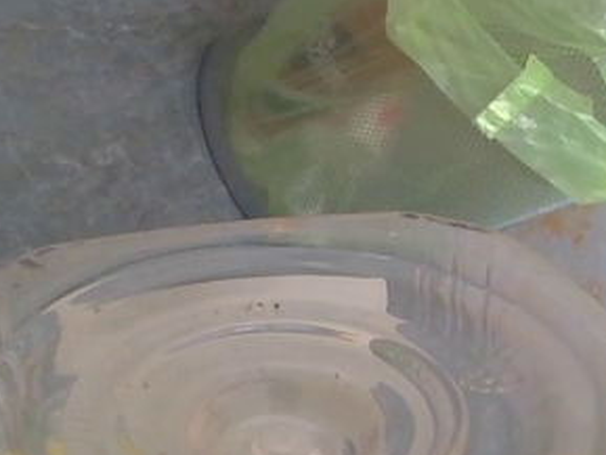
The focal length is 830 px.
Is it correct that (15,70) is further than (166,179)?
No

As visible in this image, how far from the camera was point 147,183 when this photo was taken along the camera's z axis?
1.604ft

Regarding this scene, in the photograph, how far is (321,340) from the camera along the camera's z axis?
0.09 metres

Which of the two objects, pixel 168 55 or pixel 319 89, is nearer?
pixel 319 89

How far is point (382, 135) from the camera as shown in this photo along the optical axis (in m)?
0.48

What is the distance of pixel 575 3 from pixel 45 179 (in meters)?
0.28

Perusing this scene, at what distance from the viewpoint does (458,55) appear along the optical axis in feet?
1.31

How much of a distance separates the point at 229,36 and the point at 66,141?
171 millimetres

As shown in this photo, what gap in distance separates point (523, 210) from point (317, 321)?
0.41 metres

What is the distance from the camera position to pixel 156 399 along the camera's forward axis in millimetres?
84

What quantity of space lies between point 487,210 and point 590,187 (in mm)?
75

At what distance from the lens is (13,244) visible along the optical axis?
1.323 feet

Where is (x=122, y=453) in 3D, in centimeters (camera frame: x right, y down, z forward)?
(-1.7, 2.1, 7.7)

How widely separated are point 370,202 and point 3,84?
22.3 centimetres

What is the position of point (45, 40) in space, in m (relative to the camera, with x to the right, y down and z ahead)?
(-0.149, -0.108, 0.470)

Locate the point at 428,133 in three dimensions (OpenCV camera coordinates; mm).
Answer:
(70, -53, 463)

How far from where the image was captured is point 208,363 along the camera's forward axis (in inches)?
3.47

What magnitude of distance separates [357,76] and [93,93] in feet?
0.51

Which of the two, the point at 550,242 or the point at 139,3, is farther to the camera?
the point at 550,242

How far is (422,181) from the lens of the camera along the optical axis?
484mm

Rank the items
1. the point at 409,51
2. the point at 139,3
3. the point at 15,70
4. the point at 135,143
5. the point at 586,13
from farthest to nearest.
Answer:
1. the point at 139,3
2. the point at 135,143
3. the point at 15,70
4. the point at 409,51
5. the point at 586,13

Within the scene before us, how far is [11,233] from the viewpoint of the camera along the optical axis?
15.92 inches

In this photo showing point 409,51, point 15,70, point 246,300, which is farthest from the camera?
point 15,70
